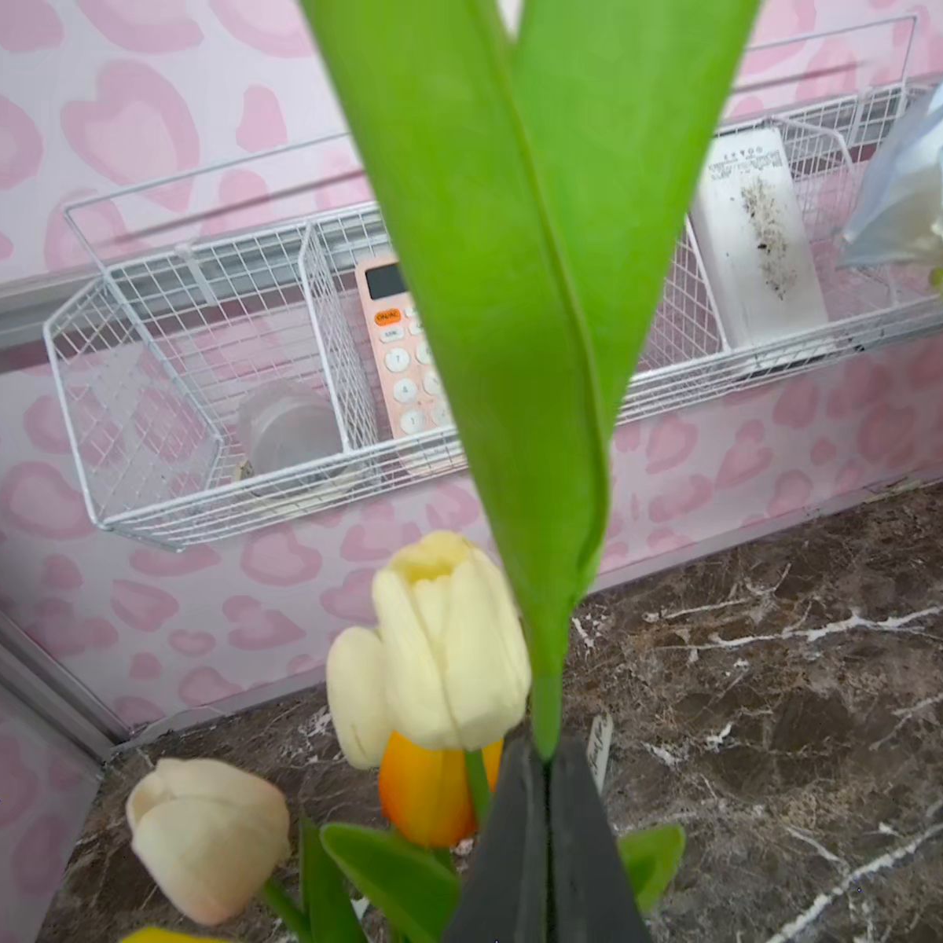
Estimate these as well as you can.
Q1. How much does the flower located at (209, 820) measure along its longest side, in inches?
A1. 1.7

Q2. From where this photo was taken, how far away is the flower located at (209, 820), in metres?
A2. 0.145

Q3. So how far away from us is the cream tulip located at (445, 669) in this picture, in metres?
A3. 0.104

